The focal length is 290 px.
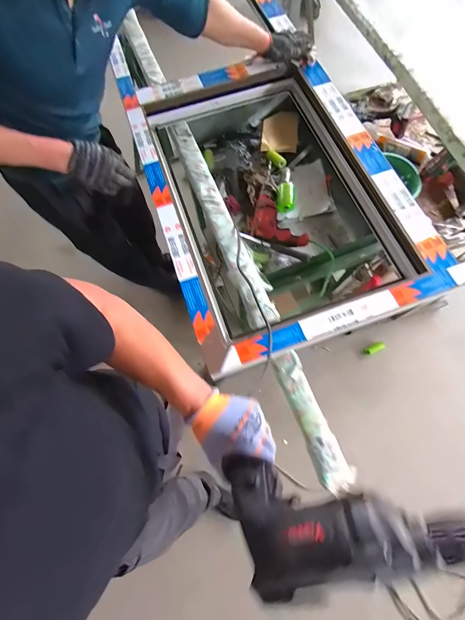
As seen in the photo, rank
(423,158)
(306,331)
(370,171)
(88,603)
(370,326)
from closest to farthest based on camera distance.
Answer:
(88,603), (306,331), (370,171), (423,158), (370,326)

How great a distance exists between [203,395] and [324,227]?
2.649 feet

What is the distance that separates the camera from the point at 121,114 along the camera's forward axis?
0.96 meters

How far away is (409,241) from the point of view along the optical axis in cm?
71.3

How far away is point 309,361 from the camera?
1.64 m

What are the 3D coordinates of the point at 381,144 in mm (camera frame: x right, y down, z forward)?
(607, -674, 1163)

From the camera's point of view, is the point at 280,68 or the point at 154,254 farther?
the point at 154,254

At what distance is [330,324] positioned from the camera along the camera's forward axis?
2.097 feet

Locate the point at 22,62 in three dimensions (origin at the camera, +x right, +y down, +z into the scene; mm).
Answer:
(-395, -465, 537)

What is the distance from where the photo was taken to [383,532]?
0.25m

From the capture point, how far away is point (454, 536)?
232mm

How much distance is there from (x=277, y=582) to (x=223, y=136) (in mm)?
1263

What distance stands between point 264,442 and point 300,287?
1.27 metres

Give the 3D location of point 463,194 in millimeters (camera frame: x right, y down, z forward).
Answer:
(840, -419, 1037)

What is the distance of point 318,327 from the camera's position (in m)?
0.63

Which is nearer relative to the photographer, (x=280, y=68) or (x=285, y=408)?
(x=280, y=68)

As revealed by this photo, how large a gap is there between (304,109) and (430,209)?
0.62 m

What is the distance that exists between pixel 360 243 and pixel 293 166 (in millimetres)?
411

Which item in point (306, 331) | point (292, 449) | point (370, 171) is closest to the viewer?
point (306, 331)

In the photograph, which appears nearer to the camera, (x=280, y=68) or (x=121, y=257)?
(x=280, y=68)

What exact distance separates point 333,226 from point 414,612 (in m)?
1.66

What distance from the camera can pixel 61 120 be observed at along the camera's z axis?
682mm

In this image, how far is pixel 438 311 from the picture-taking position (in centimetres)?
156.3
